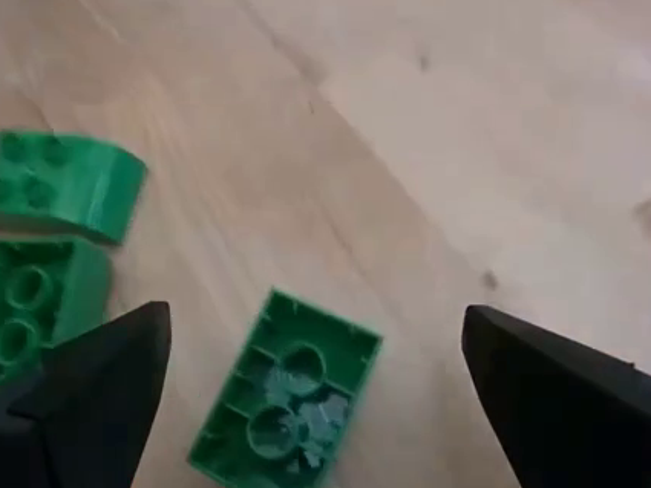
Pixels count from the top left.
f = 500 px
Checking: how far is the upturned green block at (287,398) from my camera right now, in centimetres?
12.2 cm
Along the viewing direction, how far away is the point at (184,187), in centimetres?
17.3 cm
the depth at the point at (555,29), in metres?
0.185 m
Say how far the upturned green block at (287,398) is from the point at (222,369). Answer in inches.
1.3 in
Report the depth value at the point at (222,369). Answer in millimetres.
147 mm
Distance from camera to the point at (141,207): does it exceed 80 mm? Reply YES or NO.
YES
